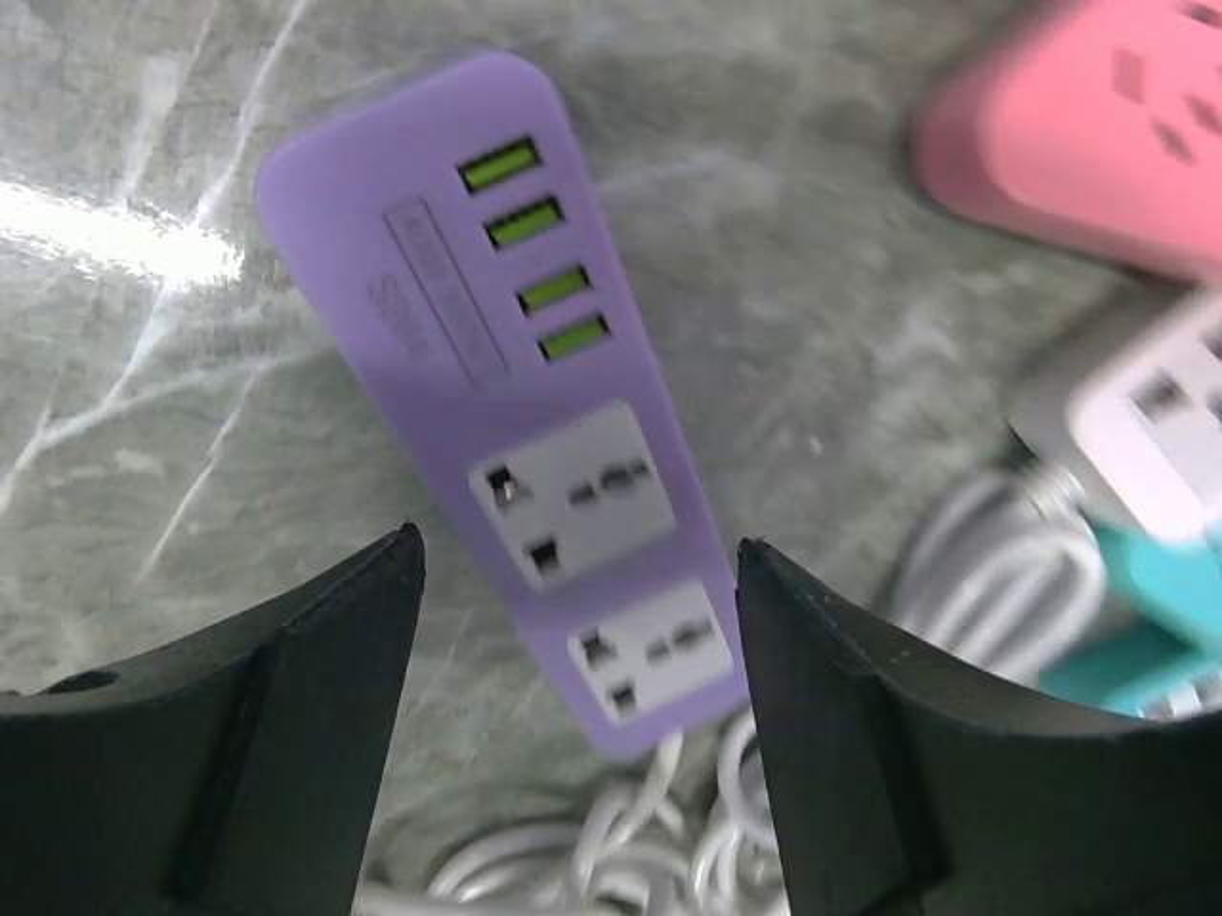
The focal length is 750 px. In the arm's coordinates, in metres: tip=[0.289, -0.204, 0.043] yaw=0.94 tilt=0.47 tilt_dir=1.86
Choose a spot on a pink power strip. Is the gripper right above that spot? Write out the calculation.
Pink power strip: pixel (1075, 138)
Spot straight below the gripper: (573, 539)
Gap right in the picture ≈ 0.088 m
Gap up in the picture ≈ 0.075 m
Picture right, in the arm's axes = (cos(yaw), sin(yaw)) = (cos(0.94), sin(0.94)) = (0.590, 0.808)
Picture up, in the arm's axes = (-sin(yaw), cos(yaw)) = (-0.808, 0.590)
Move = gap right * picture right + gap up * picture up = 0.088 * (0.590, 0.808) + 0.075 * (-0.808, 0.590) = (-0.009, 0.115) m
Goal = tip + move = (0.289, -0.204) + (-0.009, 0.115) = (0.280, -0.089) m
Distance to move = sqrt((-0.009)^2 + 0.115^2) = 0.115 m
Lined up (within 0.02 m)? 0.115 >= 0.02, so no
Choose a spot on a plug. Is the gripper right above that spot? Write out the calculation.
Plug: pixel (1121, 409)
Spot straight below the gripper: (573, 539)
Gap right in the picture ≈ 0.130 m
Gap up in the picture ≈ 0.015 m
Picture right, in the arm's axes = (cos(yaw), sin(yaw)) = (cos(0.94), sin(0.94)) = (0.590, 0.808)
Picture up, in the arm's axes = (-sin(yaw), cos(yaw)) = (-0.808, 0.590)
Move = gap right * picture right + gap up * picture up = 0.130 * (0.590, 0.808) + 0.015 * (-0.808, 0.590) = (0.065, 0.114) m
Goal = tip + move = (0.289, -0.204) + (0.065, 0.114) = (0.354, -0.090) m
Distance to move = sqrt(0.065^2 + 0.114^2) = 0.131 m
Lined up (within 0.02 m)? 0.131 >= 0.02, so no
